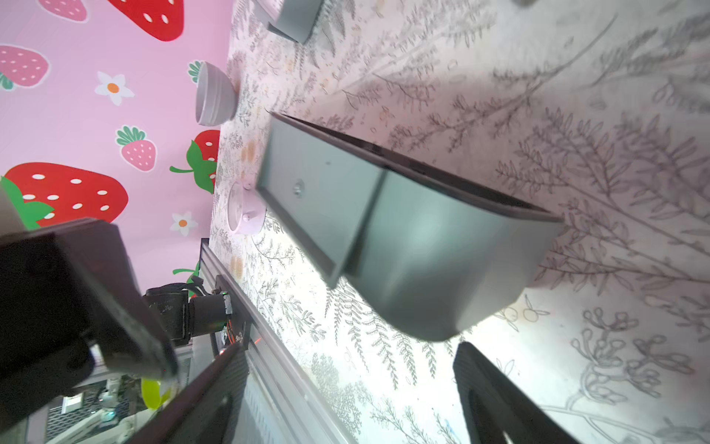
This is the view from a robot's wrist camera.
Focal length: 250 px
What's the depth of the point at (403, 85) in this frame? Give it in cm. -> 20 cm
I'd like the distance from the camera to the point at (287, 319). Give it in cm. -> 32 cm
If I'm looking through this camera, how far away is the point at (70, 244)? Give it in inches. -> 4 in
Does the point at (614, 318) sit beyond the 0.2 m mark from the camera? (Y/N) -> N
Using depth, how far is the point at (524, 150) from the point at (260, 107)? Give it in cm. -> 41 cm
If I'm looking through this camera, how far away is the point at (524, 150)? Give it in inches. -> 5 in
